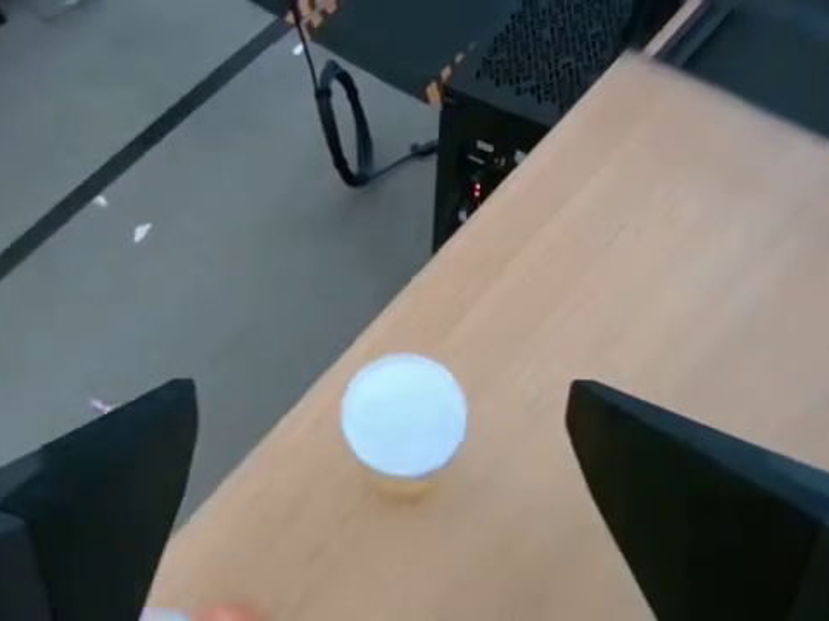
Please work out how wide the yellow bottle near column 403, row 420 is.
About 0.026 m
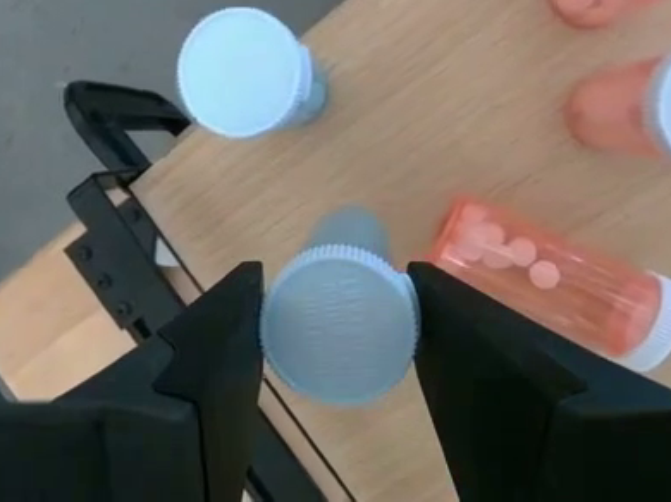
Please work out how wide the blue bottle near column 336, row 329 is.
About 0.026 m
